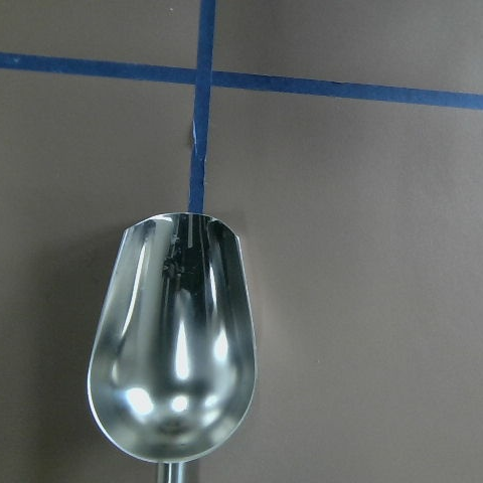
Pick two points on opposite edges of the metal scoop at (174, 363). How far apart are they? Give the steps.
Actual size ~ 14.8 cm
Endpoints: (152, 461), (208, 216)
Apparent size = sqrt((208 - 152)**2 + (461 - 216)**2) = 251 px
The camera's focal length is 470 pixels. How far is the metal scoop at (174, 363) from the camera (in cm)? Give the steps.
Depth = focal length * actual size / apparent size = 470 * 14.8 / 251 = 27.7 cm
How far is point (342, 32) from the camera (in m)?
0.309
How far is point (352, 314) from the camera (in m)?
0.321
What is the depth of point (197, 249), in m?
0.296
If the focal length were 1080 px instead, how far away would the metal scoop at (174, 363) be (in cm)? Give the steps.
Depth = focal length * actual size / apparent size = 1080 * 14.8 / 251 = 63.7 cm
